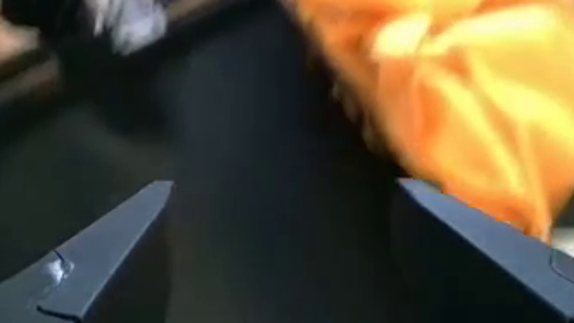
- Measured only along the gripper's pointing direction, how far away from the fingertips is the orange towel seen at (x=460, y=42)?
A: 10.3 centimeters
B: 46.6 centimeters
C: 99.2 centimeters
D: 21.9 centimeters
- D
- right of the claw: the orange towel?
A: No
B: Yes
- B
